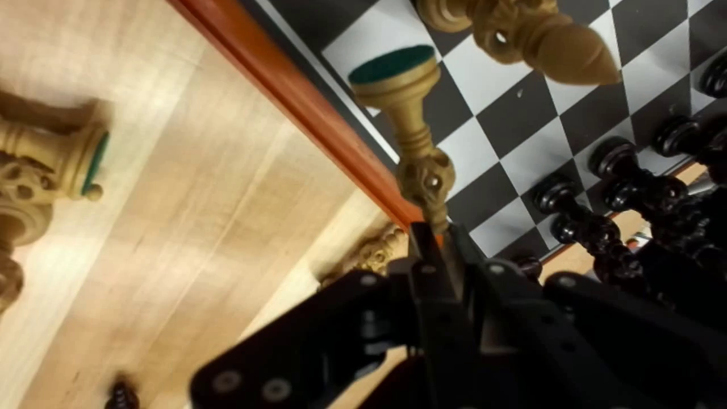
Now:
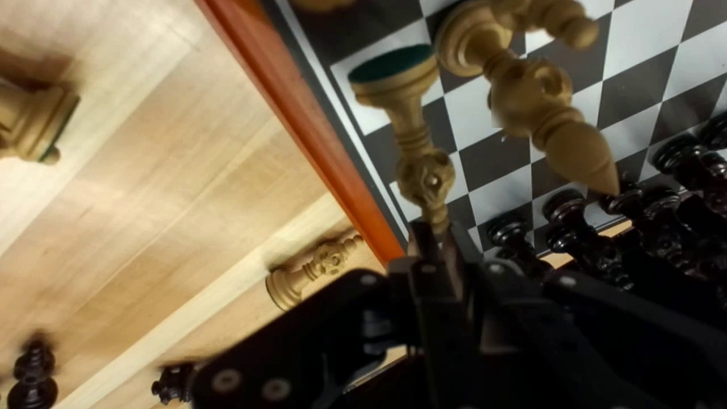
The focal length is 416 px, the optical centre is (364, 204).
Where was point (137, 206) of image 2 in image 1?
[181, 232]
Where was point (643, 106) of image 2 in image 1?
[668, 28]
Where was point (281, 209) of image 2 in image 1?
[316, 214]
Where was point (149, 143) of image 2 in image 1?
[179, 167]
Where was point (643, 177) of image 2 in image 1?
[696, 108]
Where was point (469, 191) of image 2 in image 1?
[499, 158]
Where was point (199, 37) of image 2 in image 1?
[199, 55]
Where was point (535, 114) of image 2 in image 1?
[519, 32]
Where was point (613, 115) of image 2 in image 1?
[635, 44]
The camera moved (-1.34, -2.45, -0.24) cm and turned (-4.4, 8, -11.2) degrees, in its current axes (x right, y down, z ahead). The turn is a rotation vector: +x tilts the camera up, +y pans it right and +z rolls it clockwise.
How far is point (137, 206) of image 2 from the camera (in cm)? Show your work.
Match in image 1: (181, 232)
Lens distortion: small
Corrected for the turn = (181, 232) rotated by (4.4, -8, 11.2) degrees = (108, 156)
Shift in y = 156 - 206 = -50 px
Pixels from centre = 156 - 204 = -48 px
Depth = (focal length * move down - pixels from centre * move ahead) / shift = (416 * (-2.45) - (-48) * (-0.24)) / (-50) = (-1019.2 - 11.52) / (-50) = -1030.72 / (-50) = 20.6 cm
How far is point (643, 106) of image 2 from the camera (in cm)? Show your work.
Match in image 1: (668, 28)
Lens distortion: small
Corrected for the turn = (668, 28) rotated by (4.4, -8, 11.2) degrees = (622, 61)
Shift in y = 61 - 106 = -45 px
Pixels from centre = 61 - 204 = -143 px
Depth = (focal length * move down - pixels from centre * move ahead) / shift = (416 * (-2.45) - (-143) * (-0.24)) / (-45) = (-1019.2 - 34.32) / (-45) = -1053.52 / (-45) = 23.4 cm
